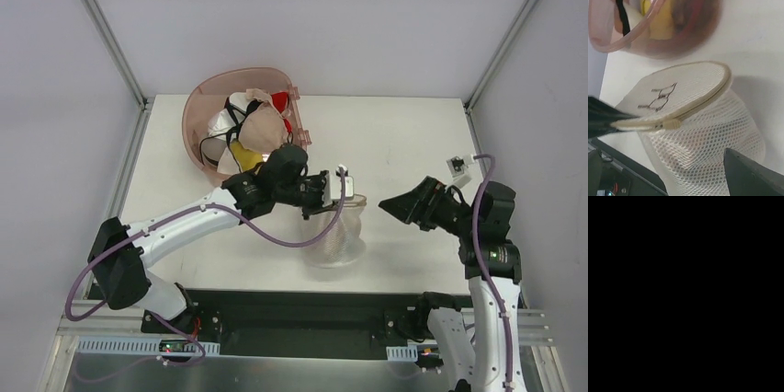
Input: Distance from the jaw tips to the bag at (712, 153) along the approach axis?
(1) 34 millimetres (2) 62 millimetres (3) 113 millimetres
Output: (2)
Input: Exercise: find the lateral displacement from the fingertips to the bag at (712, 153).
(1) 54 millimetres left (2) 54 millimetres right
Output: (2)
